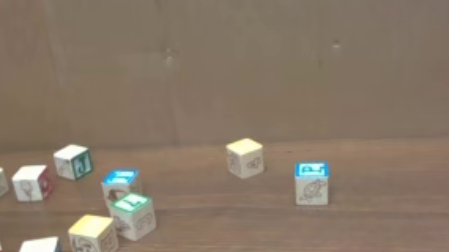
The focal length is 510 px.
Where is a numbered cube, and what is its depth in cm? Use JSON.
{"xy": [244, 150], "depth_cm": 54.0}
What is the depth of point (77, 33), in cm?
62.8
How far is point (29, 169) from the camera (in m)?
0.568
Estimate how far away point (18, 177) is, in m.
0.559
